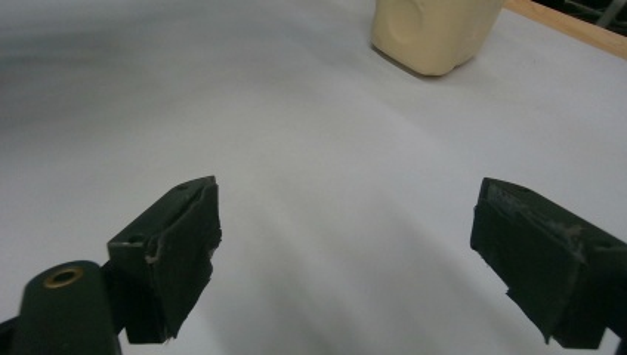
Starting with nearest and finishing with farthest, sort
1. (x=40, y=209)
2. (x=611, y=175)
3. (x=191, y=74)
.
(x=40, y=209) < (x=611, y=175) < (x=191, y=74)

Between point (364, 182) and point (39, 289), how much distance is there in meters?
0.17

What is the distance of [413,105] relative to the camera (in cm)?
25.1

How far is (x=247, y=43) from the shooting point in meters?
0.29

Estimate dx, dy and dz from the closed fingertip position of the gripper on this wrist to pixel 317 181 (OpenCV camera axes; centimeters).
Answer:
(-0.6, -0.4, 9.2)

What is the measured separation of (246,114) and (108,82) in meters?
0.12

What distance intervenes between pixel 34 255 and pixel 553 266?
223 millimetres

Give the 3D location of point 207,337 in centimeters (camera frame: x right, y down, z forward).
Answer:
(-4.9, 7.5, 14.8)

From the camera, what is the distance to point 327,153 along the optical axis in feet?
0.72

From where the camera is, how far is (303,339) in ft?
0.49

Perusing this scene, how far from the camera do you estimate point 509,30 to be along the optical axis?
327 millimetres

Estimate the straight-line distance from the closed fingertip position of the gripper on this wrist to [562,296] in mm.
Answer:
66

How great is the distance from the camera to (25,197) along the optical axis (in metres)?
0.19

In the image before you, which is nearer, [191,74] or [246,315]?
[246,315]

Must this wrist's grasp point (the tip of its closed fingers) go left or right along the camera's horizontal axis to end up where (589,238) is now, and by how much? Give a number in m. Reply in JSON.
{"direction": "right", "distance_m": 0.045}

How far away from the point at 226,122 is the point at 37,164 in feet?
0.40

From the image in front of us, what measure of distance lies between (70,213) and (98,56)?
0.16 m

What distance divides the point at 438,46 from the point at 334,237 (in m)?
0.17

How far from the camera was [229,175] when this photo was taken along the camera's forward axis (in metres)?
0.20

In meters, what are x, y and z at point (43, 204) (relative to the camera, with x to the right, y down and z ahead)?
(-0.158, 0.016, 0.187)

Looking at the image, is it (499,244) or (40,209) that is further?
(40,209)

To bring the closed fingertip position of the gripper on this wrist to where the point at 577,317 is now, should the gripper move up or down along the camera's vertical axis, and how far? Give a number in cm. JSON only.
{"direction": "down", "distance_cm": 2.2}

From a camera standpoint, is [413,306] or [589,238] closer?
[589,238]

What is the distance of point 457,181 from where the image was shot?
0.682 ft

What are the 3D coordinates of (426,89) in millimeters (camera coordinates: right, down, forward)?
(93, -72, 264)

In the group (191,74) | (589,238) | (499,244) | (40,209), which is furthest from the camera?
(191,74)

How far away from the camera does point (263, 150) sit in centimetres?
21.8
